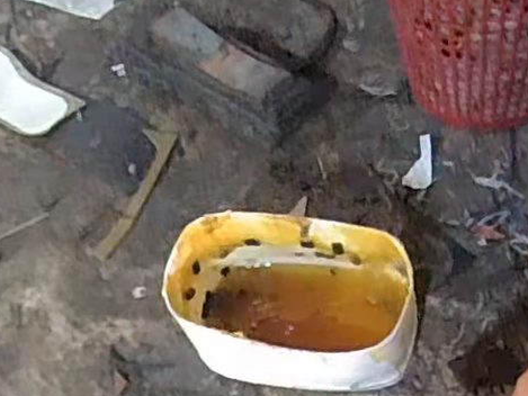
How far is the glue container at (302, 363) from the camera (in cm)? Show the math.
Edges: (163, 300), (415, 300)
Physical size ≈ 22.3 cm
Size in pixels = 415 - 163 = 252 px
Focal length ≈ 740 px
Depth = focal length × physical size / size in pixels = 740 × 22.3 / 252 = 65.5 cm
